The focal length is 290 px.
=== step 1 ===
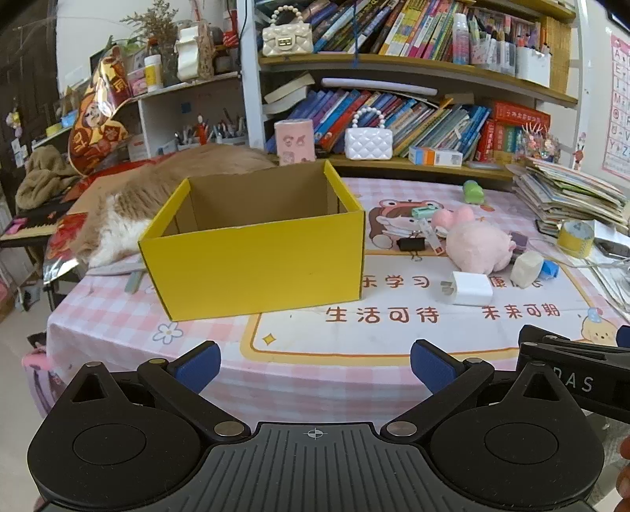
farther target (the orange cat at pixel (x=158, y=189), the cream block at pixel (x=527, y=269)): the orange cat
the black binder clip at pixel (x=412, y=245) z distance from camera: 43.4 cm
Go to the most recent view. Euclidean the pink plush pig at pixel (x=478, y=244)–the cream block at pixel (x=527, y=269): 9.0 cm
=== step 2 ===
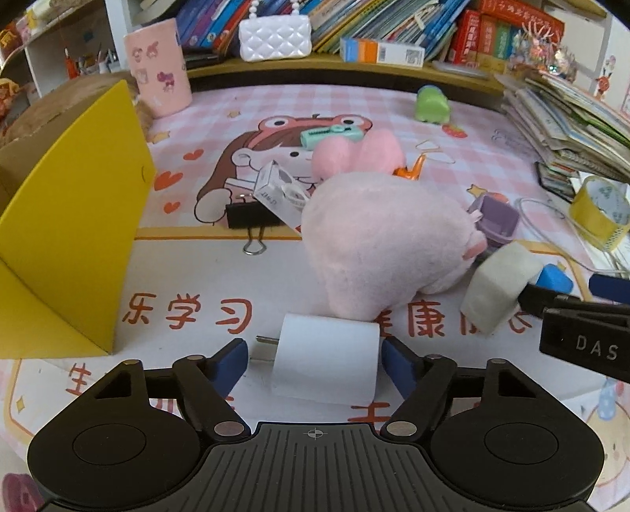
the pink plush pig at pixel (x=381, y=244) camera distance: 13.4 cm
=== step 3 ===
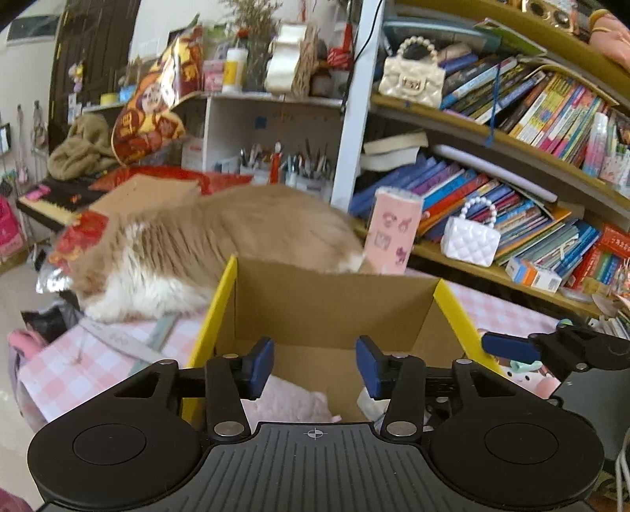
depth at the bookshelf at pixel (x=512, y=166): 53.9 cm
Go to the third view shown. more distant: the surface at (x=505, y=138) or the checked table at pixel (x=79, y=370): the surface at (x=505, y=138)
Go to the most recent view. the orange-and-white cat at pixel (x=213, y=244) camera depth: 39.7 cm
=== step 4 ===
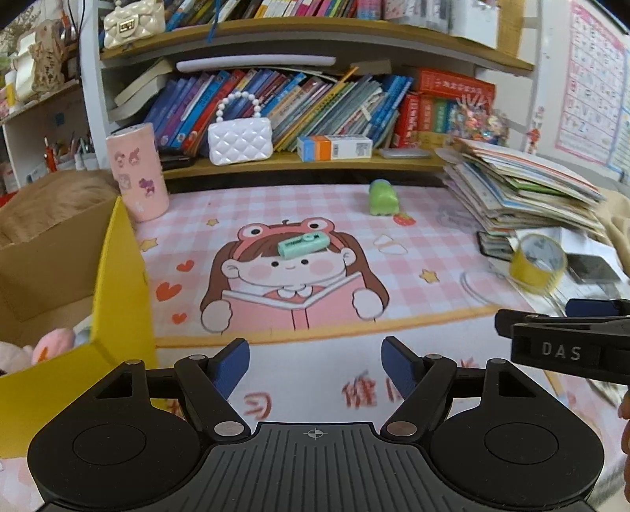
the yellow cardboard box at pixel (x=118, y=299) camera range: 18.2 cm
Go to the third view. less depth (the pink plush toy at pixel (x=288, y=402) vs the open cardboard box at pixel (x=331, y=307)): the pink plush toy
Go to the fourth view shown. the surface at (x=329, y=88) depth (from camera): 51.3 cm
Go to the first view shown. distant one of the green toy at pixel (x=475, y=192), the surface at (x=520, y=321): the green toy at pixel (x=475, y=192)
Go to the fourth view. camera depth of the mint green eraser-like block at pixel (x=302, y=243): 36.9 cm
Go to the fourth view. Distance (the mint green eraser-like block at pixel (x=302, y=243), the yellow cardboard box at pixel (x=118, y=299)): 23.4 cm
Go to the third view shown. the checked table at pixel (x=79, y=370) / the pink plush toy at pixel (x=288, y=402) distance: 25.7 cm
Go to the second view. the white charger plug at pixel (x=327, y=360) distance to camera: 13.5 cm
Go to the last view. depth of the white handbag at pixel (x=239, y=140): 50.3 cm
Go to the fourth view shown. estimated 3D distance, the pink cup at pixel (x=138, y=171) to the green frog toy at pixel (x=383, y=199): 39.8 cm
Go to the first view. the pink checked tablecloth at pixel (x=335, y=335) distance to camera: 31.1 cm
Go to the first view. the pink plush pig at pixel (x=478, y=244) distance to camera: 34.2 cm
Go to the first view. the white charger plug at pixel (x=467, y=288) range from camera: 32.5 cm
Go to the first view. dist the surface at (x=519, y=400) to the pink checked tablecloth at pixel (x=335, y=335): 25.5 cm
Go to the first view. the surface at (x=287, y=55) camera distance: 57.6 cm
